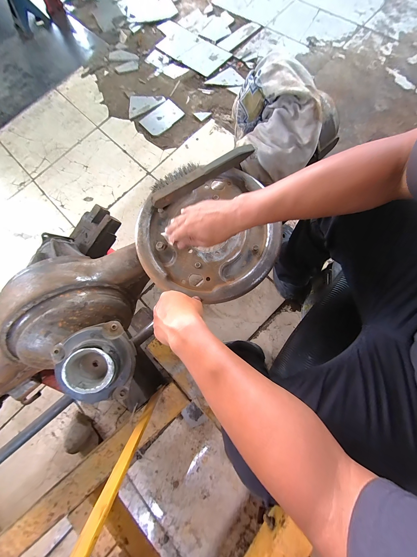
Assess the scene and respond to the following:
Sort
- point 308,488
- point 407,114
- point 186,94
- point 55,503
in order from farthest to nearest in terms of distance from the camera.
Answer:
point 186,94, point 407,114, point 55,503, point 308,488

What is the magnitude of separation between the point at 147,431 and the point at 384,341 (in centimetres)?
56.8

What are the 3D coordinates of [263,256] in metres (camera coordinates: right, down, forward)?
(0.110, -0.044, 0.397)

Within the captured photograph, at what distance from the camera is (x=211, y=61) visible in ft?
3.19

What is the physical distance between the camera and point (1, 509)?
62.1 centimetres

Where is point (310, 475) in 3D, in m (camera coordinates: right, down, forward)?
(0.089, 0.171, 0.173)

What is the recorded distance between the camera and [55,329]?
352 mm

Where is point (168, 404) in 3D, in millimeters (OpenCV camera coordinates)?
(-108, 338, 537)

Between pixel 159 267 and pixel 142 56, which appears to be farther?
pixel 142 56

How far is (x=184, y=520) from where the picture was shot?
0.58 metres

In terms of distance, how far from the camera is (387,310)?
13.38 inches

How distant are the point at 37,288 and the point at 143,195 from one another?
24.84 inches

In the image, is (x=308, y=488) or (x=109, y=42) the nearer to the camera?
(x=308, y=488)

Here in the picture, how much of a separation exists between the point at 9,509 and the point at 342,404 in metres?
1.03

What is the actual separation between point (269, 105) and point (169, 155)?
1.910ft

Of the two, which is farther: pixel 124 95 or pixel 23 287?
pixel 124 95

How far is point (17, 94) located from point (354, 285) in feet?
5.33

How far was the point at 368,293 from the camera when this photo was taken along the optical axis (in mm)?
372

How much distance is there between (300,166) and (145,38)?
1239 mm

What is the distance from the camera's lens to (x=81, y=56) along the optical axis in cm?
101.5

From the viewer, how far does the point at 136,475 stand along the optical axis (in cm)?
63.1

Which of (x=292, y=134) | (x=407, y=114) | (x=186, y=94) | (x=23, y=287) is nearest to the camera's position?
(x=23, y=287)

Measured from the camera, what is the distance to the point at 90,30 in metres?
1.03
